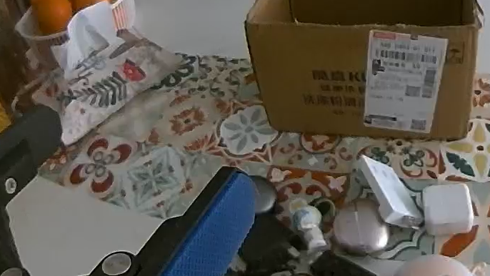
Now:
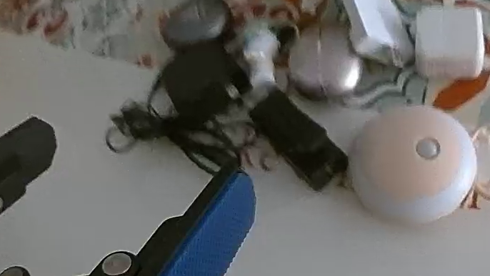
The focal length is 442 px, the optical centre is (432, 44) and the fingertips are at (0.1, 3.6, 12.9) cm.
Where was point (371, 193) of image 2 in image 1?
out of view
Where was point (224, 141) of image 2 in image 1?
out of view
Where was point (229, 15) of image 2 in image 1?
[276, 193]
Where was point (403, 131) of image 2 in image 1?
[426, 273]
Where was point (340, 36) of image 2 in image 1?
[370, 211]
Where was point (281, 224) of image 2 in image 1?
out of view
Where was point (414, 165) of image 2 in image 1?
out of view
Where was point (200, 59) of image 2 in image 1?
[261, 228]
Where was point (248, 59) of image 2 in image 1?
[302, 229]
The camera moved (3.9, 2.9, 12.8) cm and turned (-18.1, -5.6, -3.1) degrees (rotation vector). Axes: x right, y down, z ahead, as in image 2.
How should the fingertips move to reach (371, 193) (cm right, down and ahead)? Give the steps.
In image 1: out of view, so can't triangulate
Estimated depth ≈ 22.8 cm
Right of the camera ≈ -3.3 cm
Down from the camera ≈ 8.0 cm
Offset = (right, down, depth) - fingertips = (-3.3, 8.0, 22.8) - (0.1, 3.6, 12.9) = (-3.4, 4.4, 9.9) cm
Would the fingertips close on that exact spot? no
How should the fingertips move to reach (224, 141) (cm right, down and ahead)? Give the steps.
In image 1: out of view, so can't triangulate
Estimated depth ≈ 26.3 cm
Right of the camera ≈ -13.7 cm
Down from the camera ≈ 6.4 cm
Offset = (right, down, depth) - fingertips = (-13.7, 6.4, 26.3) - (0.1, 3.6, 12.9) = (-13.8, 2.8, 13.4) cm
Would the fingertips close on that exact spot? no
